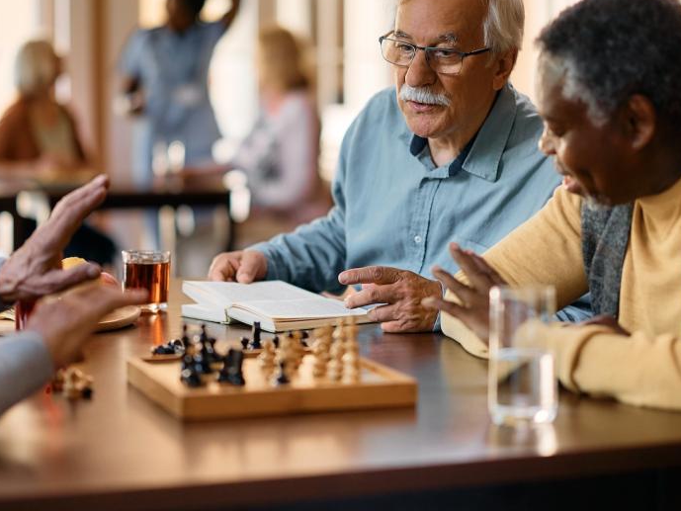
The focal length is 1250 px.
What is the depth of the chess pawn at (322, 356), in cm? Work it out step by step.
Edges: (325, 333), (318, 378)
True size ≈ 5.6 cm
Apparent size = sqrt((325 - 318)^2 + (378 - 333)^2) = 46 px
Distance from the camera = focal length * true size / apparent size = 1250 * 5.6 / 46 = 152.2 cm
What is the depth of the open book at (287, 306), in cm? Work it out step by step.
Edges: (181, 308), (369, 309)
True size ≈ 31.6 cm
Apparent size = sqrt((369 - 181)^2 + (309 - 308)^2) = 188 px
Distance from the camera = focal length * true size / apparent size = 1250 * 31.6 / 188 = 210.1 cm
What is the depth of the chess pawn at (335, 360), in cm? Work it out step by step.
Edges: (338, 339), (333, 381)
True size ≈ 5.2 cm
Apparent size = sqrt((338 - 333)^2 + (381 - 339)^2) = 42 px
Distance from the camera = focal length * true size / apparent size = 1250 * 5.2 / 42 = 154.8 cm
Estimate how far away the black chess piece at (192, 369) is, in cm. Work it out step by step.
Edges: (188, 347), (193, 388)
True size ≈ 4.8 cm
Apparent size = sqrt((193 - 188)^2 + (388 - 347)^2) = 41 px
Distance from the camera = focal length * true size / apparent size = 1250 * 4.8 / 41 = 146.3 cm
